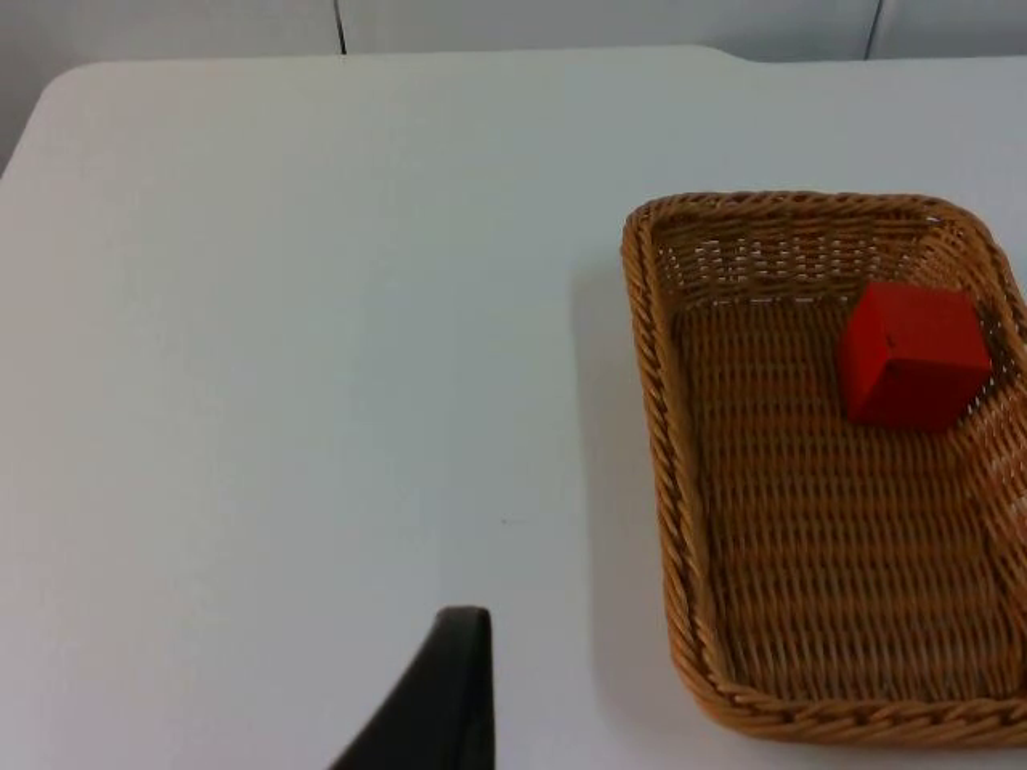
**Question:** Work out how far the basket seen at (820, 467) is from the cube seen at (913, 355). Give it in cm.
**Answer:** 6.8

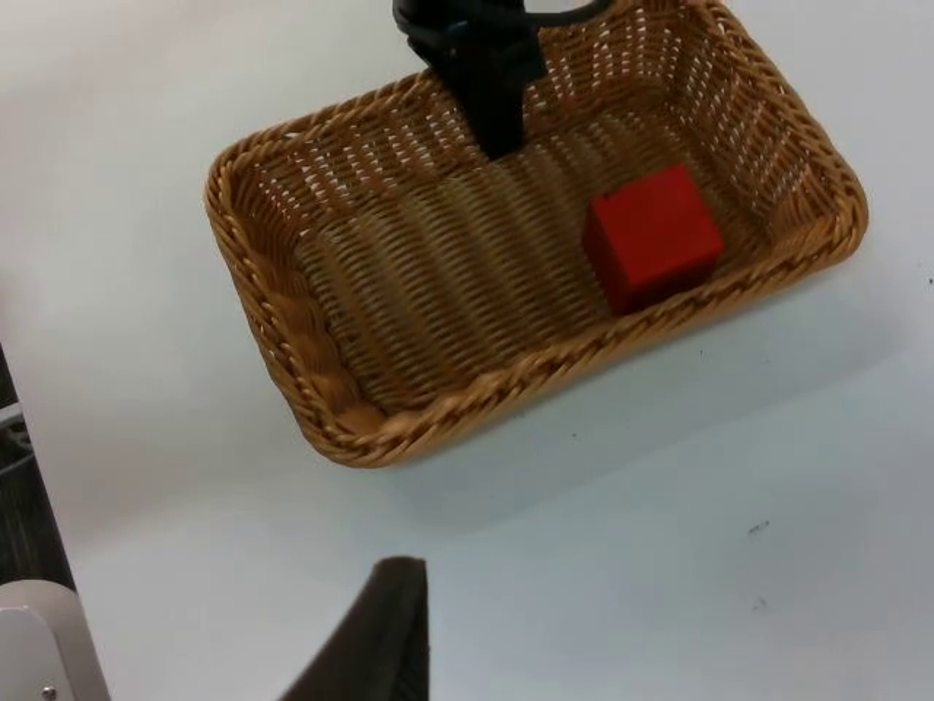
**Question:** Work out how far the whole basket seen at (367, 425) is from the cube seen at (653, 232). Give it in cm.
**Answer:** 16.7

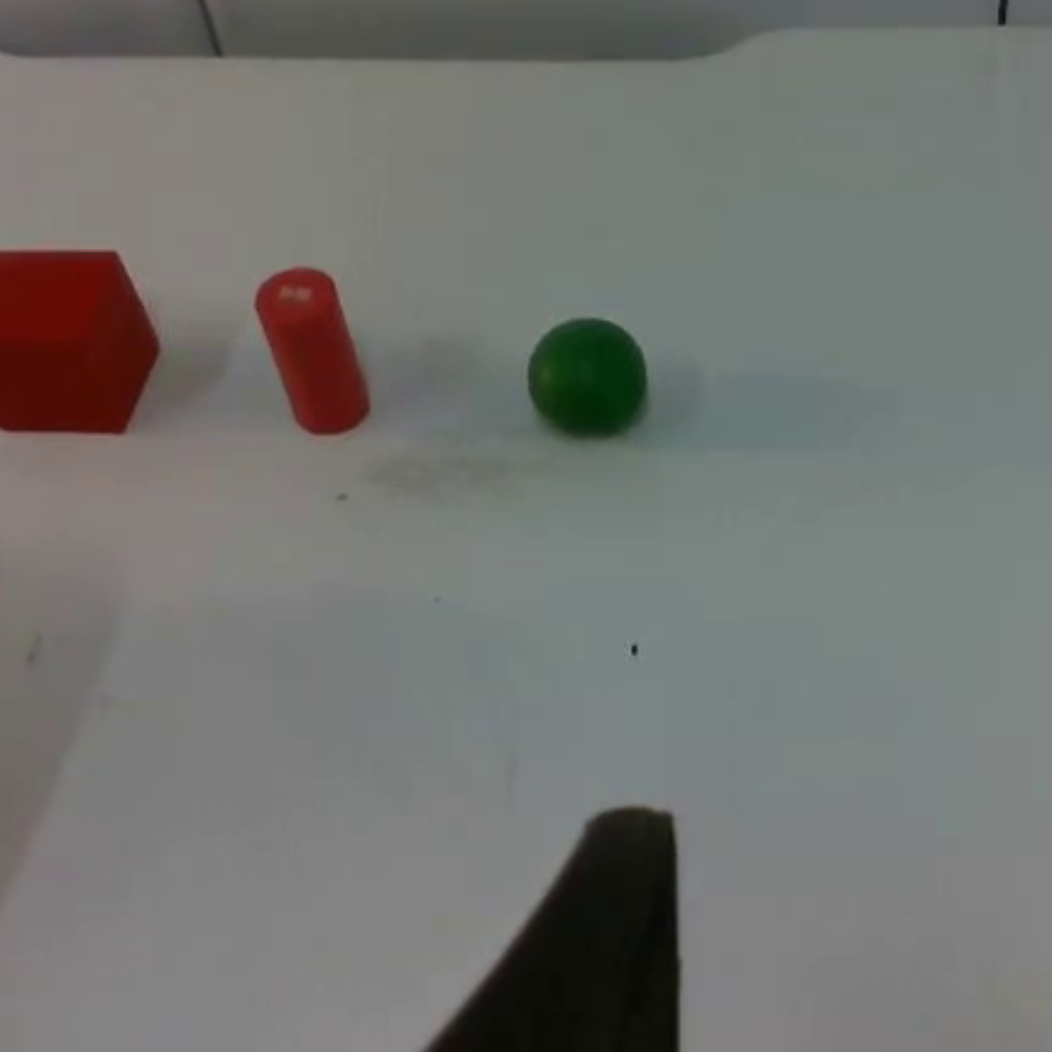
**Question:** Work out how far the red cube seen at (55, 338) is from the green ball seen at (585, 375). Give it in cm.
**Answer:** 19.0

